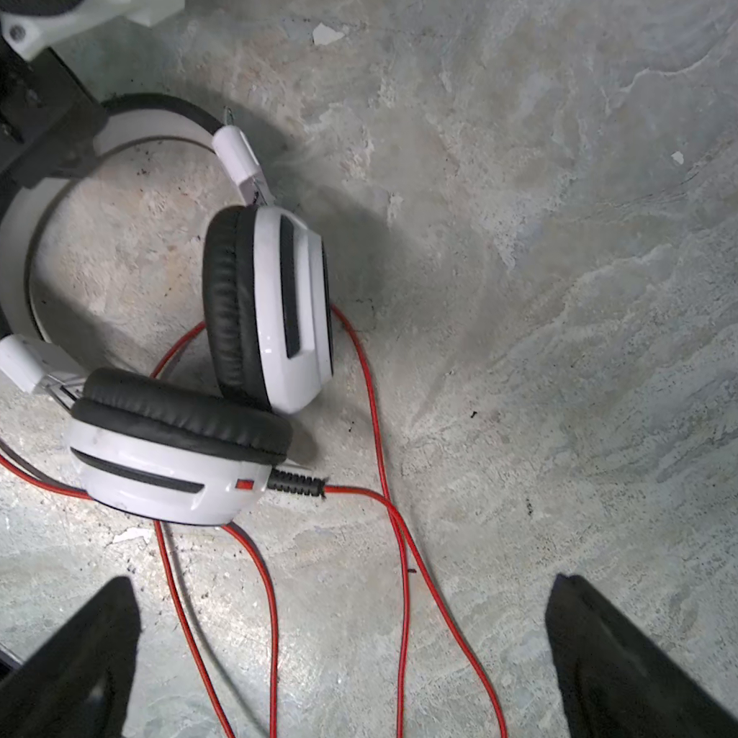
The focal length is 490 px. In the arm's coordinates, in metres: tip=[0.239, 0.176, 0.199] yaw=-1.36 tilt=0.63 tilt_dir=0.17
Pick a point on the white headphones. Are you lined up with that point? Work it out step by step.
White headphones: pixel (269, 320)
Spot straight below the gripper: (327, 483)
Gap right in the image: about -0.026 m
Gap up in the image: about 0.071 m
Image right, in the arm's axes = (cos(yaw), sin(yaw)) = (cos(-1.36), sin(-1.36)) = (0.209, -0.978)
Image up, in the arm's axes = (-sin(yaw), cos(yaw)) = (0.978, 0.209)
Move = gap right * image right + gap up * image up = -0.026 * (0.209, -0.978) + 0.071 * (0.978, 0.209) = (0.064, 0.040) m
Target = tip + move = (0.239, 0.176) + (0.064, 0.040) = (0.303, 0.216) m
Length of the move = sqrt(0.064^2 + 0.040^2) = 0.075 m
Lined up (within 0.02 m)? 0.075 >= 0.02, so no
